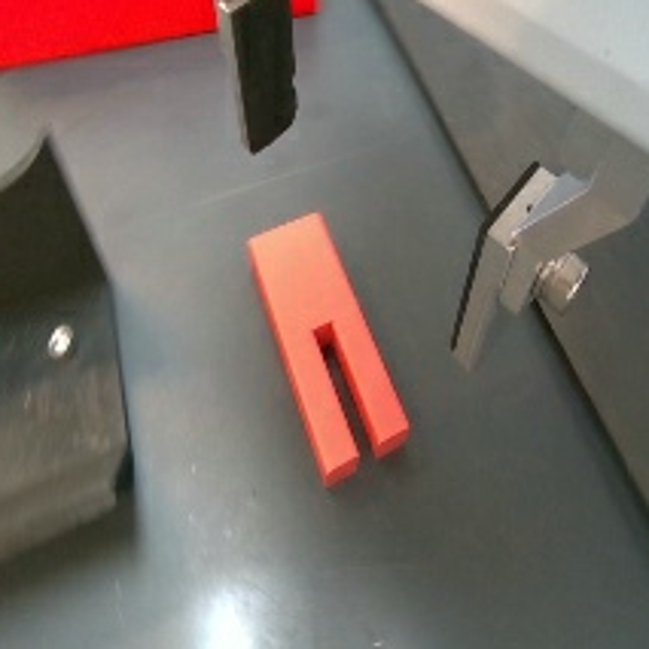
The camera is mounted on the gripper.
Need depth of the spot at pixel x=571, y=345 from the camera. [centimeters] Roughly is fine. 23cm
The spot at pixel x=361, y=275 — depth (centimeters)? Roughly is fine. 26cm
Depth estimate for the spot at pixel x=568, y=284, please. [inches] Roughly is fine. 4in
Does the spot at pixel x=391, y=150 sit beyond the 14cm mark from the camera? Yes
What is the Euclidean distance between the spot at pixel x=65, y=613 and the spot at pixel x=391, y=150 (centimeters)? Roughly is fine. 24cm
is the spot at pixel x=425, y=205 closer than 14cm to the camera No
